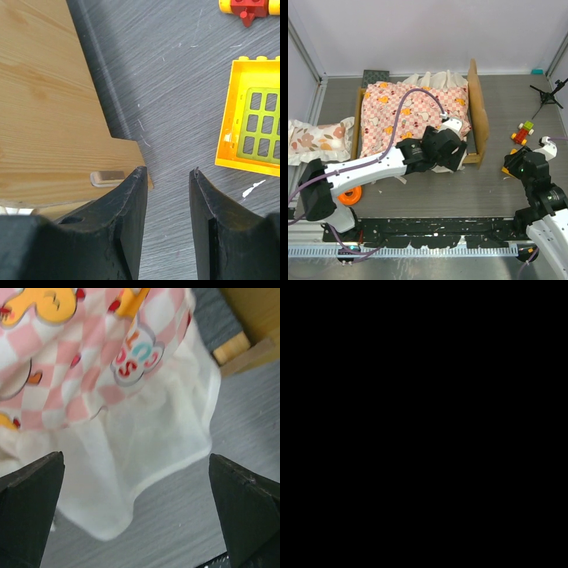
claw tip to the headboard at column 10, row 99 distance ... 13 centimetres
